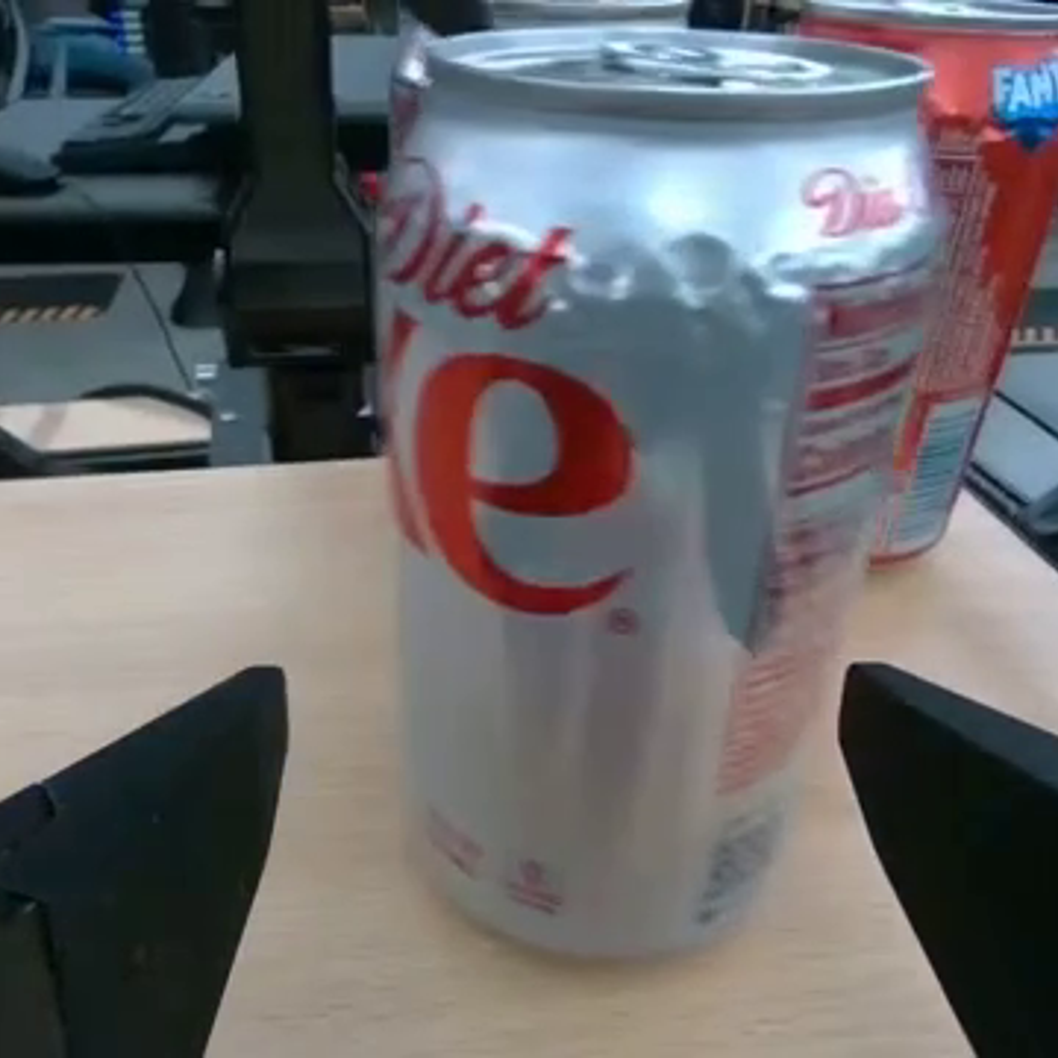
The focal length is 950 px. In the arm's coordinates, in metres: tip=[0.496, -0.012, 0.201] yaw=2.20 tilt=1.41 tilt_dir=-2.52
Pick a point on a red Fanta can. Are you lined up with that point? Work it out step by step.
Red Fanta can: at (977, 265)
Spot straight below the gripper: (578, 693)
Offset right in the picture ≈ 0.087 m
Offset up in the picture ≈ 0.102 m
Picture right, in the arm's axes = (cos(yaw), sin(yaw)) = (cos(2.20), sin(2.20)) = (-0.589, 0.808)
Picture up, in the arm's axes = (-sin(yaw), cos(yaw)) = (-0.808, -0.589)
Move = offset right × picture right + offset up × picture up = 0.087 × (-0.589, 0.808) + 0.102 × (-0.808, -0.589) = (-0.134, 0.010) m
Target = tip + move = (0.496, -0.012) + (-0.134, 0.010) = (0.362, -0.002) m
Length of the move = √((-0.134)² + 0.010²) = 0.134 m
Lined up (within 0.02 m)? 0.134 ≥ 0.02, so no
